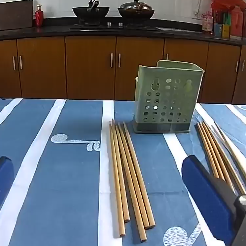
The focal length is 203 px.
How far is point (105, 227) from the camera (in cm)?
20.6
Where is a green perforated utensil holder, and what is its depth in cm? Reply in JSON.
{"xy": [167, 99], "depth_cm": 37.3}
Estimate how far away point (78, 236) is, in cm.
19.4
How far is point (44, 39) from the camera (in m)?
1.38
